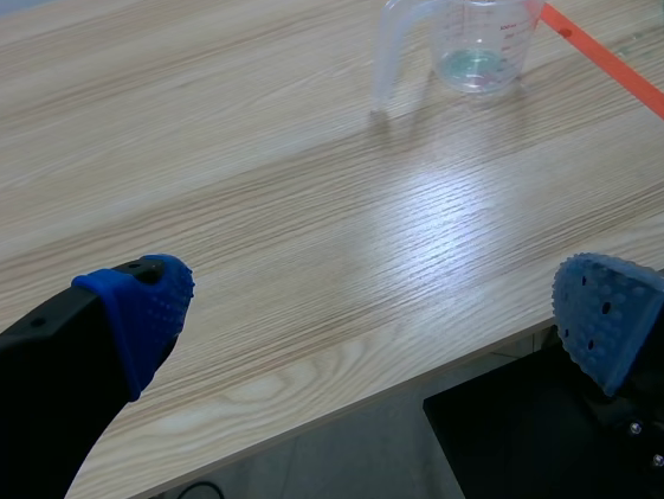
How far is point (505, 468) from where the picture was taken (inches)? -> approximately 17.3 inches
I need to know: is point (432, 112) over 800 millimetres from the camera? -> no
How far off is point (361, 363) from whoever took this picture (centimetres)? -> approximately 27.6 centimetres
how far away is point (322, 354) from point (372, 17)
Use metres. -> approximately 0.354 metres
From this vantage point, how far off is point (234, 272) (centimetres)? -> approximately 32.3 centimetres
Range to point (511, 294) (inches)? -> approximately 11.3 inches
